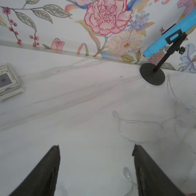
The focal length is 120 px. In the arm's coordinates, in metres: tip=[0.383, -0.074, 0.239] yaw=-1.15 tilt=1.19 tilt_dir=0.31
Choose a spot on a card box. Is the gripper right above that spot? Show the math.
Card box: at (3, 79)
Where the gripper would land: (70, 180)
Gap right in the picture ≈ -0.211 m
Gap up in the picture ≈ 0.204 m
Picture right, in the arm's axes = (cos(yaw), sin(yaw)) = (cos(-1.15), sin(-1.15)) = (0.408, -0.913)
Picture up, in the arm's axes = (-sin(yaw), cos(yaw)) = (0.913, 0.408)
Move = gap right × picture right + gap up × picture up = -0.211 × (0.408, -0.913) + 0.204 × (0.913, 0.408) = (0.100, 0.276) m
Target = tip + move = (0.383, -0.074) + (0.100, 0.276) = (0.483, 0.202) m
Length of the move = √(0.100² + 0.276²) = 0.294 m
Lined up (within 0.02 m)? 0.294 ≥ 0.02, so no
